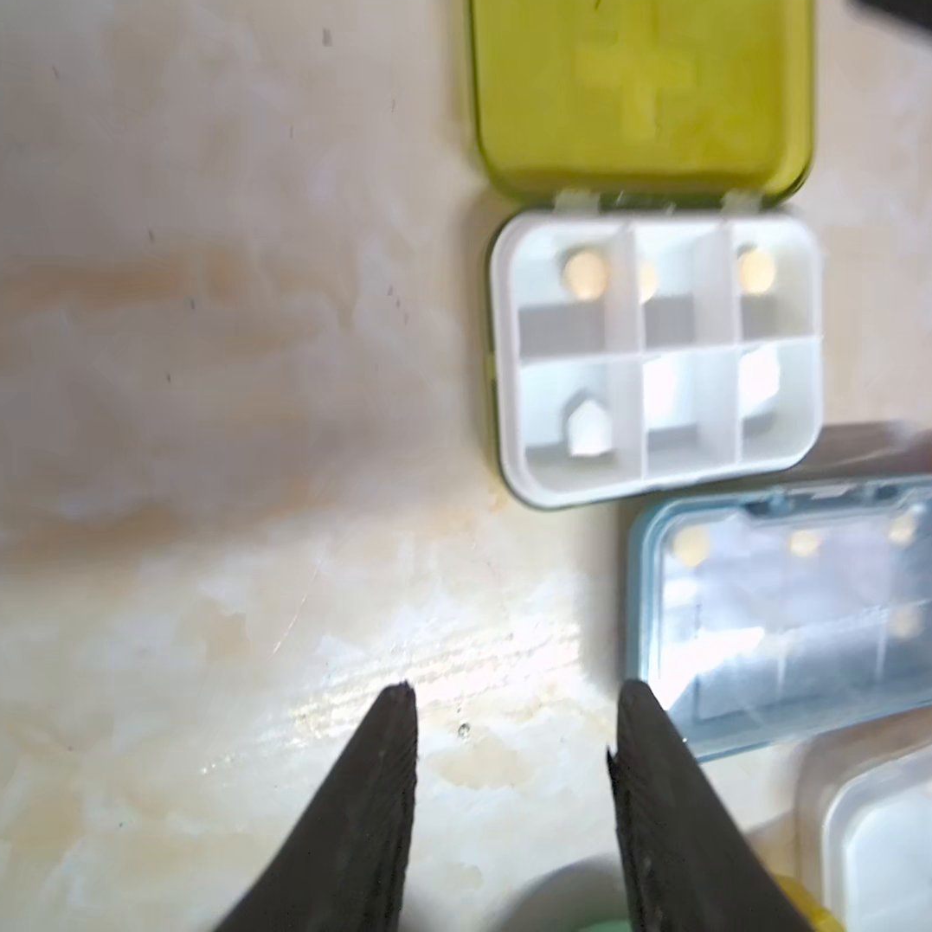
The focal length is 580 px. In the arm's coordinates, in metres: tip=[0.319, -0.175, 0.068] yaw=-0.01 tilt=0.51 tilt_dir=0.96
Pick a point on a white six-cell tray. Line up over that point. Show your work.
White six-cell tray: at (656, 356)
Spot straight below the gripper: (436, 598)
Error right in the picture ≈ 0.060 m
Error up in the picture ≈ 0.059 m
Picture right, in the arm's axes = (cos(yaw), sin(yaw)) = (cos(-0.01), sin(-0.01)) = (1.000, -0.010)
Picture up, in the arm's axes = (-sin(yaw), cos(yaw)) = (0.010, 1.000)
Move = error right × picture right + error up × picture up = 0.060 × (1.000, -0.010) + 0.059 × (0.010, 1.000) = (0.061, 0.058) m
Target = tip + move = (0.319, -0.175) + (0.061, 0.058) = (0.380, -0.117) m
Length of the move = √(0.061² + 0.058²) = 0.084 m
Lined up to begin with (within 0.02 m)? 0.084 ≥ 0.02, so no
